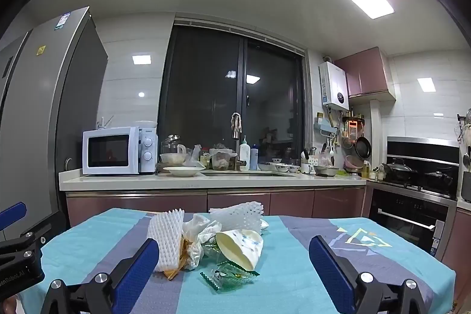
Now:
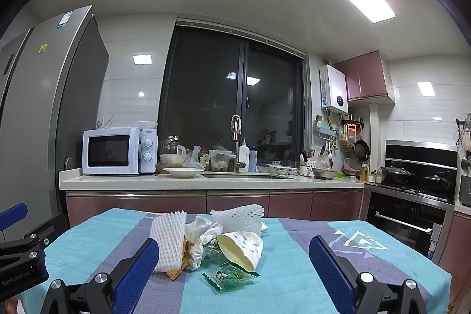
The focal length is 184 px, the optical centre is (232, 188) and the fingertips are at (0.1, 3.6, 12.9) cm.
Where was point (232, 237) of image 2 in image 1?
[231, 235]
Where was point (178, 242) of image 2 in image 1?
[175, 241]
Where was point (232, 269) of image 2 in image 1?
[231, 268]
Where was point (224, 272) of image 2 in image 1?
[223, 271]
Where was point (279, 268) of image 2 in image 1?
[280, 266]
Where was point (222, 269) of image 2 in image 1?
[220, 268]
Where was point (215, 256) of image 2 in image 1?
[214, 255]
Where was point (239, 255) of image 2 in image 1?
[238, 254]
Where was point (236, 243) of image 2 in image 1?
[235, 241]
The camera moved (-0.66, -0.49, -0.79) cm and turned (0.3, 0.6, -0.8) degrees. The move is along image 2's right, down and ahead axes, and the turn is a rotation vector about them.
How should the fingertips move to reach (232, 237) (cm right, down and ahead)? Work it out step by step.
In image 1: (231, 235)
Lens distortion: small
With the camera's turn undone = (231, 235) rotated by (-0.3, -0.6, 0.8) degrees = (228, 236)
Parallax in x = 228 − 232 = -4 px, too small to triangulate
Depth ≈ 31.5 cm
Right of the camera ≈ -0.1 cm
Down from the camera ≈ 8.6 cm
Offset = (right, down, depth) − fingertips = (-0.1, 8.6, 31.5) − (0.1, 3.6, 12.9) = (-0.2, 5.0, 18.6) cm
If I closed now, would that point be between the fingertips? no
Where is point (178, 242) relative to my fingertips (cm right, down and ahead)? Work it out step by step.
In image 1: (175, 241)
Lens distortion: small
With the camera's turn undone = (175, 241) rotated by (-0.3, -0.6, 0.8) degrees = (172, 241)
Parallax in x = 172 − 178 = -6 px, too small to triangulate
Depth ≈ 28.8 cm
Right of the camera ≈ -9.1 cm
Down from the camera ≈ 9.0 cm
Offset = (right, down, depth) − fingertips = (-9.1, 9.0, 28.8) − (0.1, 3.6, 12.9) = (-9.2, 5.4, 15.9) cm
If I closed now, would that point be between the fingertips? no
